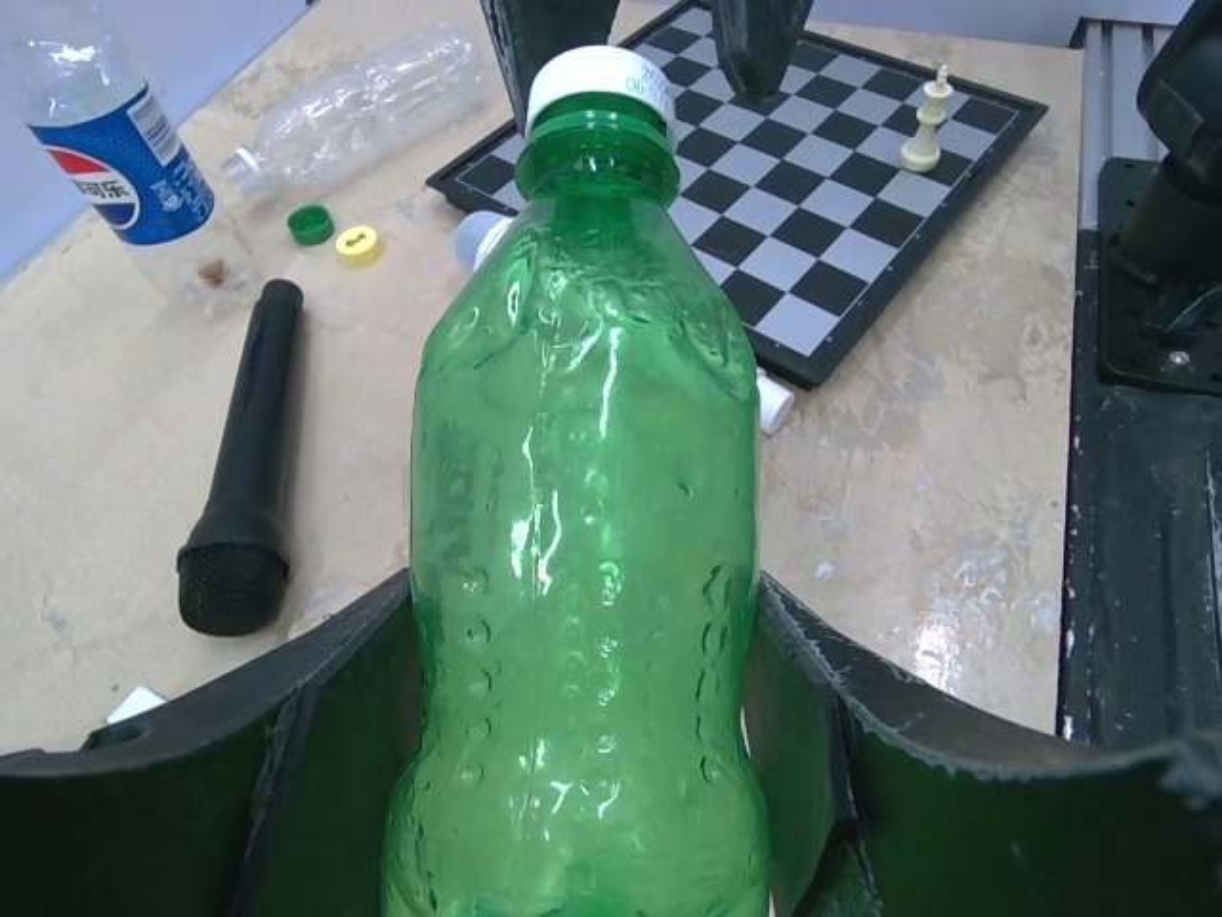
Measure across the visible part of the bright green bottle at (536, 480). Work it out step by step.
Real span ≈ 5.5 cm
Edges: (411, 480), (757, 480)
Span in pixels = 757 − 411 = 346 px
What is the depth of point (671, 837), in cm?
9.5
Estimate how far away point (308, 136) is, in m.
0.533
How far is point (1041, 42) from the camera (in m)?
0.629
